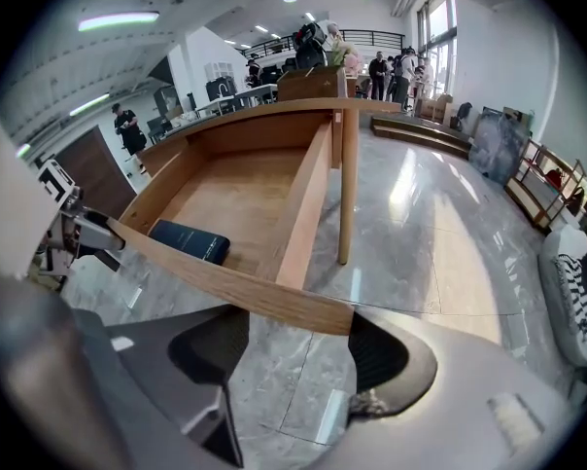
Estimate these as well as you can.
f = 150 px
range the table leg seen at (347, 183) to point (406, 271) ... 38.0 centimetres
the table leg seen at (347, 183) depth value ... 30.1 centimetres
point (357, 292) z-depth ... 40.8 centimetres
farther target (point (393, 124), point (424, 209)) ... point (393, 124)
